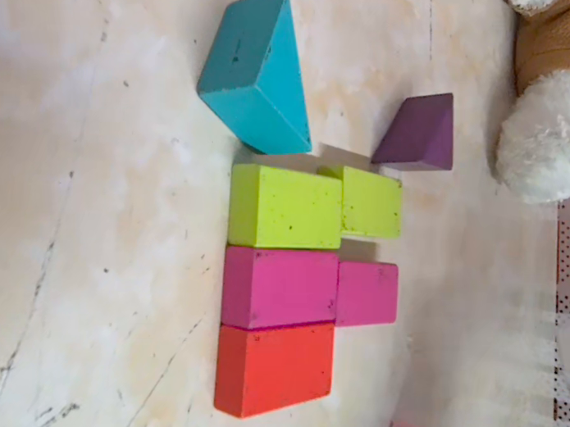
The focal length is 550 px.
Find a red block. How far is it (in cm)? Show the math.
Location: (278, 363)
Endpoints: (273, 330), (275, 409)
Size in the image = √((275 − 273)² + (409 − 330)²) = 79 px
Actual size ≈ 2.9 cm
Depth = focal length × actual size ÷ size in the image = 550 × 2.9 ÷ 79 = 20.2 cm
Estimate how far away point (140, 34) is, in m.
0.187
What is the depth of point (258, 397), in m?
0.207
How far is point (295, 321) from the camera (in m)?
0.225
